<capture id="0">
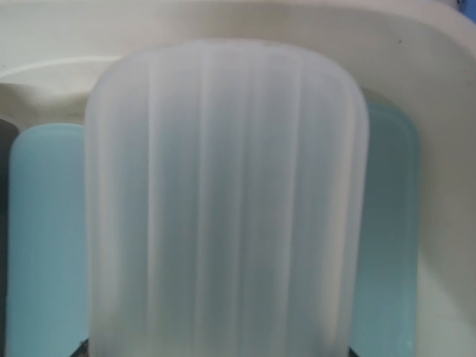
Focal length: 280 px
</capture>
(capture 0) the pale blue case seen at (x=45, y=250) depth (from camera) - 5 in
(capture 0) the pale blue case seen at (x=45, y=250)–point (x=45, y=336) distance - 2 in
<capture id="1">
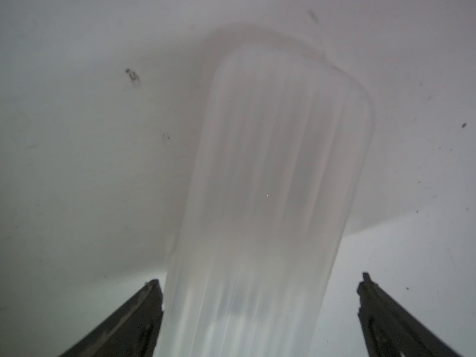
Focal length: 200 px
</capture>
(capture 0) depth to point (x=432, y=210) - 6 in
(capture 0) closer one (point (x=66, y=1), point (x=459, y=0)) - point (x=66, y=1)
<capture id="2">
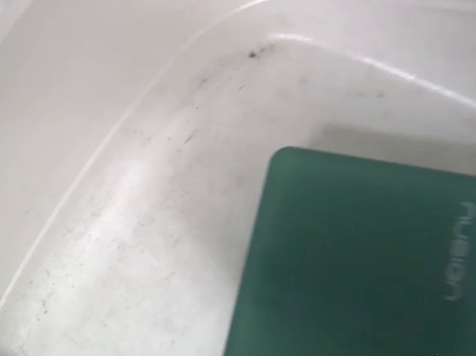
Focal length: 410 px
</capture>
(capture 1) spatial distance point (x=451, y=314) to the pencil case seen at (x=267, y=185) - 6 in
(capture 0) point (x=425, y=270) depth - 6 in
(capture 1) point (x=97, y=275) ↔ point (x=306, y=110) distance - 5 in
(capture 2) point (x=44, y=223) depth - 7 in
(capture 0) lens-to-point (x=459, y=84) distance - 5 in
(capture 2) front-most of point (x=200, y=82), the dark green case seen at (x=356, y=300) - the dark green case seen at (x=356, y=300)
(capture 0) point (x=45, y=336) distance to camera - 5 in
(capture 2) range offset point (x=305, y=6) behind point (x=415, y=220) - 2 in
